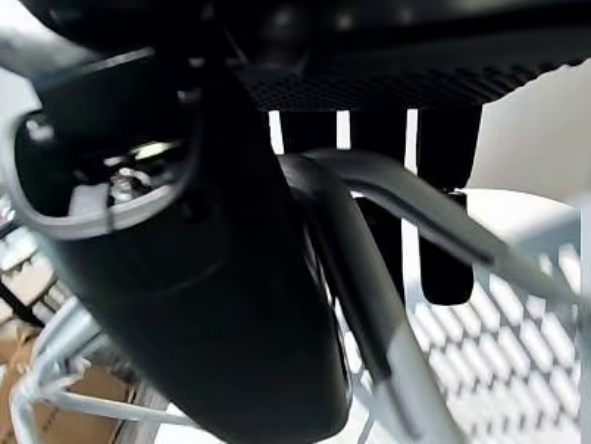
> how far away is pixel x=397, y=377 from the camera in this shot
3.0 inches
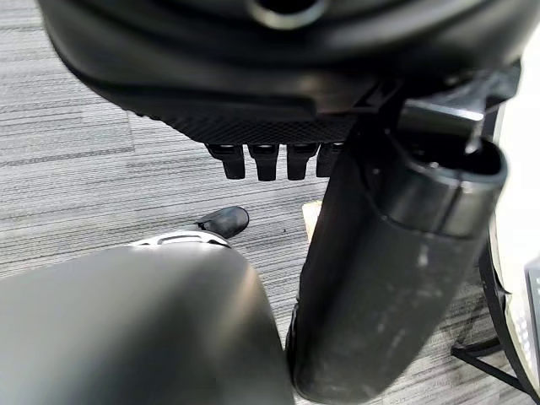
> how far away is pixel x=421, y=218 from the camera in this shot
1.7 inches
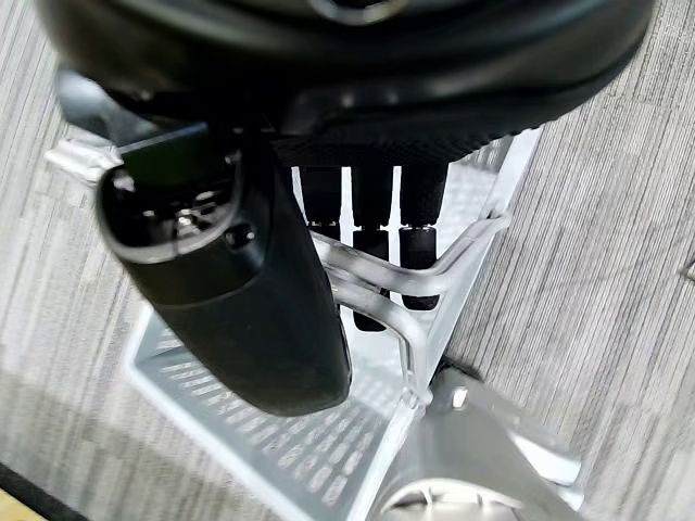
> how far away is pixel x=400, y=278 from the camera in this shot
3.9 inches
